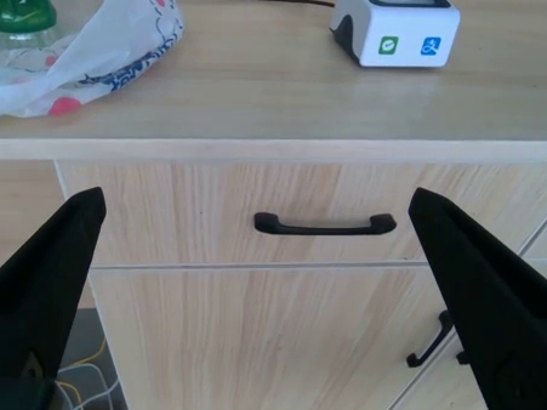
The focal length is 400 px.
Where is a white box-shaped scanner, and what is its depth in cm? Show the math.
Position in the image: (394, 26)
Opposite edges: (331, 28), (457, 28)
Size in the image = 457 − 331 = 126 px
True size ≈ 13.0 cm
Distance = focal length × true size ÷ size in the image = 400 × 13.0 ÷ 126 = 41.3 cm
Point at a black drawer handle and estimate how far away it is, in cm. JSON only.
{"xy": [268, 225], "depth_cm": 35.5}
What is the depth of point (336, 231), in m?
0.36
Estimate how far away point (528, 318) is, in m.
0.08
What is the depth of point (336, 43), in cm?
46.1
